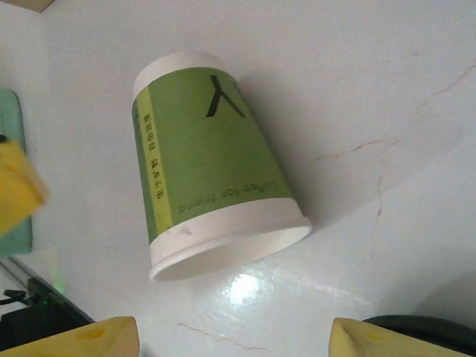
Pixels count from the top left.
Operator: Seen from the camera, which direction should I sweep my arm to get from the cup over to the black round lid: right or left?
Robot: right
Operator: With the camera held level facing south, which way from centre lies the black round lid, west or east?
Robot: west
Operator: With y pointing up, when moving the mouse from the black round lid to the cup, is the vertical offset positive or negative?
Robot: positive
